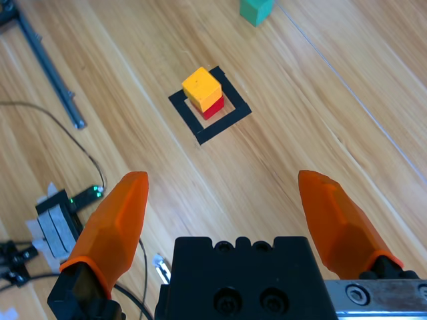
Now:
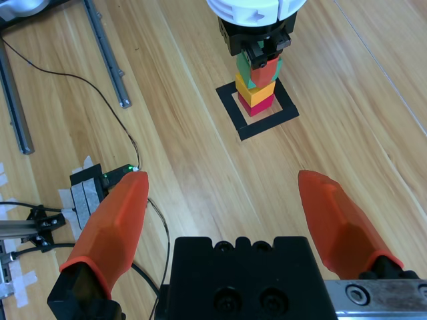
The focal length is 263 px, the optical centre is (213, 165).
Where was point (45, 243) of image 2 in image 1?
[20, 278]
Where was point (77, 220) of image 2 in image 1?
[49, 249]
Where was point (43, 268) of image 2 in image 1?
[22, 303]
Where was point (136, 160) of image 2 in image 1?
[100, 180]
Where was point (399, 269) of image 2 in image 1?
on the gripper
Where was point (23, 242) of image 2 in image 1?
out of view
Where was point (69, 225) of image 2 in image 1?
[43, 255]
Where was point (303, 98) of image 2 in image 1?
[253, 95]
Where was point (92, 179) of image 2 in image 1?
[58, 205]
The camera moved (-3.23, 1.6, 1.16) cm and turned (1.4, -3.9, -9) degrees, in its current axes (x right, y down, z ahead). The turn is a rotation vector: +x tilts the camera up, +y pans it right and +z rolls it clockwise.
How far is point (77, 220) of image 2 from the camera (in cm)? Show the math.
Match in image 1: (49, 249)
Lens distortion: small
Without the rotation = (49, 249) rotated by (-1.4, 3.9, 9) degrees = (61, 228)
Disparity in x = 61 - 77 = -16 px
Pixels from centre = 61 - 213 = -152 px
Depth = (focal length · move right - pixels from centre · move ahead) / disparity = (263 · (-3.23) - (-152) · 1.16) / (-16) = (-849.49 - (-176.32)) / (-16) = -673.17 / (-16) = 42.1 cm
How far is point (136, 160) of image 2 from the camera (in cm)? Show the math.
Match in image 1: (100, 180)
Lens distortion: small
Without the rotation = (100, 180) rotated by (-1.4, 3.9, 9) degrees = (119, 170)
Disparity in x = 119 - 136 = -17 px
Pixels from centre = 119 - 213 = -94 px
Depth = (focal length · move right - pixels from centre · move ahead) / disparity = (263 · (-3.23) - (-94) · 1.16) / (-17) = (-849.49 - (-109.04)) / (-17) = -740.45 / (-17) = 43.6 cm
